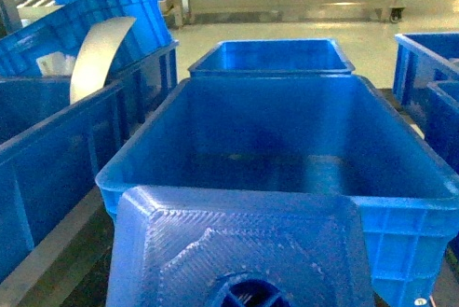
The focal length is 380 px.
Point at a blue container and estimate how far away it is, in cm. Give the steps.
Pixel: (241, 281)
Endpoints: (109, 279), (368, 279)
Size in the image = 368 − 109 = 259 px
Actual size ≈ 4.3 cm
Distance from the camera = focal length × actual size / size in the image = 380 × 4.3 / 259 = 6.3 cm
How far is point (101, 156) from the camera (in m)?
0.697
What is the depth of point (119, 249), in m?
0.065
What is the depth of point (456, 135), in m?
0.485
